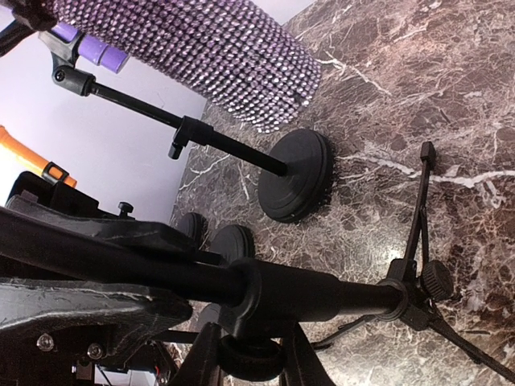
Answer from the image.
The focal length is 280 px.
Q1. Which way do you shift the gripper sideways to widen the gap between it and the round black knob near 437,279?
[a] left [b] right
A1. [a] left

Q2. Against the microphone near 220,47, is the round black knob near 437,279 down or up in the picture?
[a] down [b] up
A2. [a] down

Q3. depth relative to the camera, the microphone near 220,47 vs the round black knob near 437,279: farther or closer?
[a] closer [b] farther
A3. [a] closer

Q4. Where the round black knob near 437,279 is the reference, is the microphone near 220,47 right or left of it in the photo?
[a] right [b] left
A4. [b] left

